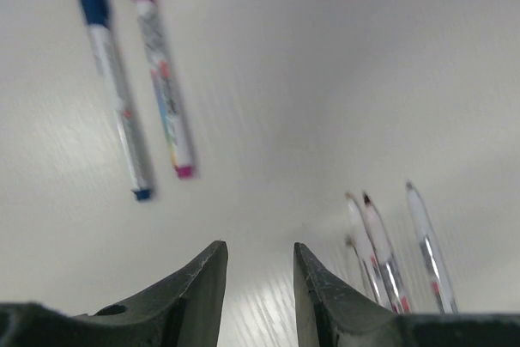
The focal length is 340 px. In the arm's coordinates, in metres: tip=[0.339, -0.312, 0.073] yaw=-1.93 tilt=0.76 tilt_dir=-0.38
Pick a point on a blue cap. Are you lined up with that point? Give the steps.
Blue cap: pixel (99, 15)
Spot straight below the gripper: (275, 228)
Gap right in the picture ≈ -0.097 m
Gap up in the picture ≈ 0.122 m
Picture right, in the arm's axes = (cos(yaw), sin(yaw)) = (cos(-1.93), sin(-1.93)) = (-0.352, -0.936)
Picture up, in the arm's axes = (-sin(yaw), cos(yaw)) = (0.936, -0.352)
Move = gap right × picture right + gap up × picture up = -0.097 × (-0.352, -0.936) + 0.122 × (0.936, -0.352) = (0.148, 0.048) m
Target = tip + move = (0.339, -0.312) + (0.148, 0.048) = (0.487, -0.264) m
Distance to move = √(0.148² + 0.048²) = 0.156 m
Lined up (within 0.02 m)? 0.156 ≥ 0.02, so no
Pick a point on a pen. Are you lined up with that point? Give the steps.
Pen: pixel (118, 96)
Spot straight below the gripper: (275, 228)
Gap right in the picture ≈ -0.090 m
Gap up in the picture ≈ 0.077 m
Picture right, in the arm's axes = (cos(yaw), sin(yaw)) = (cos(-1.93), sin(-1.93)) = (-0.352, -0.936)
Picture up, in the arm's axes = (-sin(yaw), cos(yaw)) = (0.936, -0.352)
Move = gap right × picture right + gap up × picture up = -0.090 × (-0.352, -0.936) + 0.077 × (0.936, -0.352) = (0.104, 0.057) m
Target = tip + move = (0.339, -0.312) + (0.104, 0.057) = (0.443, -0.255) m
Distance to move = √(0.104² + 0.057²) = 0.119 m
Lined up (within 0.02 m)? 0.119 ≥ 0.02, so no
